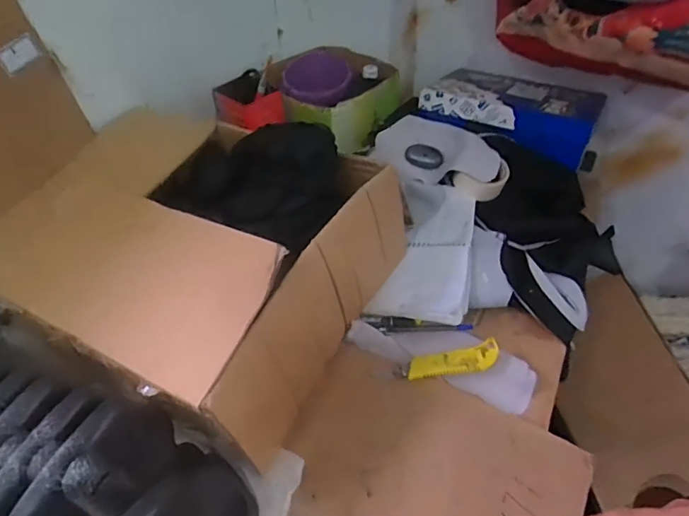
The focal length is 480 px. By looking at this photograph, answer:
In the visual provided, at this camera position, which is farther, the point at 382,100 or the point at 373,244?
the point at 382,100

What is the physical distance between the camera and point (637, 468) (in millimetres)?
979

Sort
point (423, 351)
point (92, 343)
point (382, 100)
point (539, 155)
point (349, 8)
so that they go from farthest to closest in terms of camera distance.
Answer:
point (349, 8)
point (382, 100)
point (539, 155)
point (423, 351)
point (92, 343)

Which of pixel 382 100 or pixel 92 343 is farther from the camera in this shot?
pixel 382 100

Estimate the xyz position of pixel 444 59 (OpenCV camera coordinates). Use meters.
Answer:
(0.266, -0.527, 1.283)

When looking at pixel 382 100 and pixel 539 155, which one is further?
pixel 382 100

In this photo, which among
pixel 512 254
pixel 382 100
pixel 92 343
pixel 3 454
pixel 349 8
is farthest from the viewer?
pixel 349 8

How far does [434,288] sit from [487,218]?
296mm

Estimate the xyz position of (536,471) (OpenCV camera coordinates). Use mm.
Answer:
(235, 261, 590)

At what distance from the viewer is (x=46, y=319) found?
23.12 inches

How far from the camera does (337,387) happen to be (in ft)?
2.236

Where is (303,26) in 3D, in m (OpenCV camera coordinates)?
(-0.107, -0.610, 1.272)

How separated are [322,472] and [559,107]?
87.4 centimetres

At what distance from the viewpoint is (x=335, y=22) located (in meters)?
1.239

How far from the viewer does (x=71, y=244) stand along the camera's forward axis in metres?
0.644

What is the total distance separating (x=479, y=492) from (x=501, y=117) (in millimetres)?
754

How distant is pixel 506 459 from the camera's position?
23.72 inches

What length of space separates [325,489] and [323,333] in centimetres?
19.9

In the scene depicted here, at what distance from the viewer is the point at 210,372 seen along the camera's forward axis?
1.613ft

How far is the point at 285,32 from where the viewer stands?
129.1 cm

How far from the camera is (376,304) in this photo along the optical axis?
0.790 metres

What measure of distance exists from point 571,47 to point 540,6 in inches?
4.02

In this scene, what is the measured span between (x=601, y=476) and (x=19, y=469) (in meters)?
1.069
